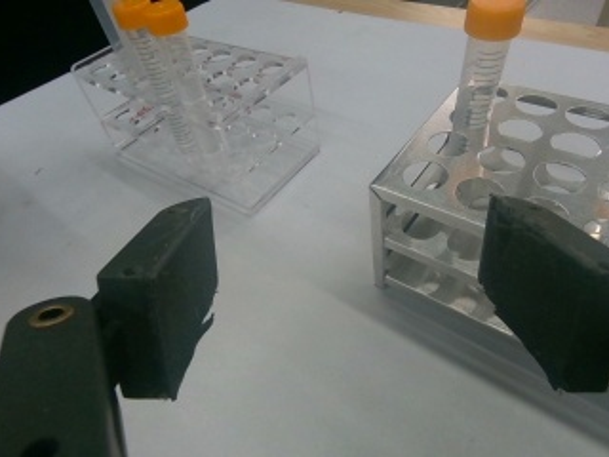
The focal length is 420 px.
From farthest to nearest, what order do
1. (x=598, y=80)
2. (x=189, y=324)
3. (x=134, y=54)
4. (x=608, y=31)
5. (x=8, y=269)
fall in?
(x=608, y=31) → (x=598, y=80) → (x=8, y=269) → (x=134, y=54) → (x=189, y=324)

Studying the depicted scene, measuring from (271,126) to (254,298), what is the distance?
0.122m

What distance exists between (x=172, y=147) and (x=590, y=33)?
0.433m

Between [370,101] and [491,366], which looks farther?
[370,101]

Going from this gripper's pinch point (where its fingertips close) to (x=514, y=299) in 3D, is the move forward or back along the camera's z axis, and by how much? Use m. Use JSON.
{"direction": "back", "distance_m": 0.024}

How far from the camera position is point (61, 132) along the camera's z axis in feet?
1.265

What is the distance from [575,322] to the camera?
0.071m

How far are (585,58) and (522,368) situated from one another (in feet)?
0.995

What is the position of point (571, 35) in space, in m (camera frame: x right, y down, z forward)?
(0.279, -0.202, 0.418)

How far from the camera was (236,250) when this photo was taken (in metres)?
0.257

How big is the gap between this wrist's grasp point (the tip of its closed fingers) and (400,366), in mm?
106

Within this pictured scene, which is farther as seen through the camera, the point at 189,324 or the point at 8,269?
the point at 8,269

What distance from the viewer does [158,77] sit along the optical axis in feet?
0.812

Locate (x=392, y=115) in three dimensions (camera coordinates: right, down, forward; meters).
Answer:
(0.072, -0.091, 0.331)

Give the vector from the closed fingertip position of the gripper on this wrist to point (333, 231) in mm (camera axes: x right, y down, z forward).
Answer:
(6, -5, 144)

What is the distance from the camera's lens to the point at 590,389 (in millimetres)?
74

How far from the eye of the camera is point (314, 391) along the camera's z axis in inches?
7.56

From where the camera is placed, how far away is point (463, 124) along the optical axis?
18.7cm

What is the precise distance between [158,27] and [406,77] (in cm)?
23.0

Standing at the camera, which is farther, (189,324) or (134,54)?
(134,54)

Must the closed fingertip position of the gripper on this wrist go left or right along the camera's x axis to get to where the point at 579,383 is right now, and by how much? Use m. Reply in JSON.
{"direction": "right", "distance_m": 0.038}

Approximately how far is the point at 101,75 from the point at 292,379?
245mm

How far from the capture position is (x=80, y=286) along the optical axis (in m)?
0.256

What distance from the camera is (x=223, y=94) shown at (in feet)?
0.816

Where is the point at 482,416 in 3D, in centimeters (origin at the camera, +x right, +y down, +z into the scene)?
(7.6, 8.0, 17.4)

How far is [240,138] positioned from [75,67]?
13.9cm

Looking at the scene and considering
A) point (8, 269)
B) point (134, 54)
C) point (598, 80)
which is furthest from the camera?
point (598, 80)
